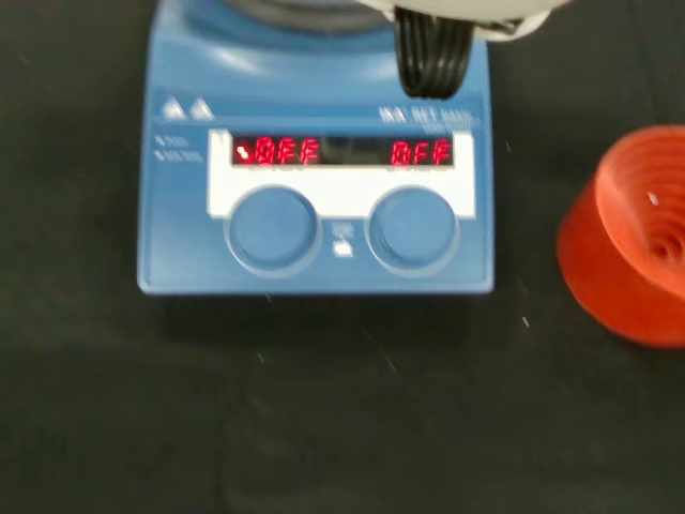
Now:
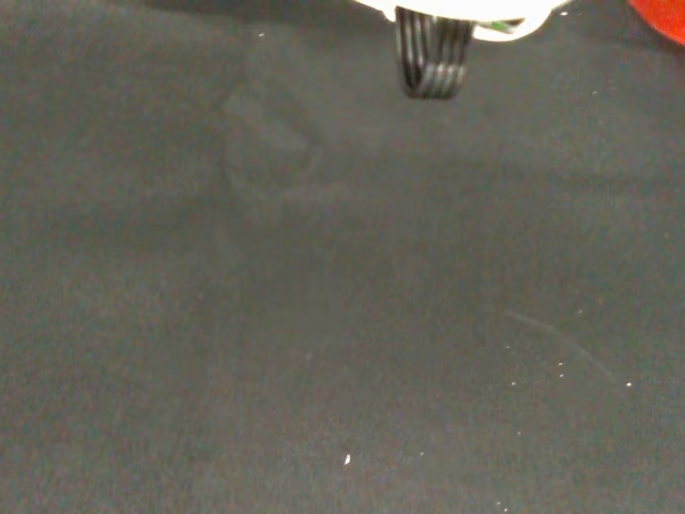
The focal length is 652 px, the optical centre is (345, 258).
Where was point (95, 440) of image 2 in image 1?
out of view
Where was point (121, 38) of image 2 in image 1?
[138, 368]
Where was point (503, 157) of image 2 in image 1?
[484, 461]
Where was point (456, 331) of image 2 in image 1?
out of view
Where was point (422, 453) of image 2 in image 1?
out of view
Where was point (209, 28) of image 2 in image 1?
[214, 354]
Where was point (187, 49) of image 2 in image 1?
[195, 374]
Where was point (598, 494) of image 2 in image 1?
out of view
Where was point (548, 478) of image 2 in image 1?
out of view
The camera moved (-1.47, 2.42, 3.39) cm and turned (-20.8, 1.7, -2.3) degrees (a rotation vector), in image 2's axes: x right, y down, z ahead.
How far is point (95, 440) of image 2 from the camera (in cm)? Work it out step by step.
In image 1: out of view, so can't triangulate
Depth ~ 24.4 cm
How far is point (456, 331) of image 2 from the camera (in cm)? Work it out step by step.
In image 1: out of view, so can't triangulate
Depth ~ 26.2 cm
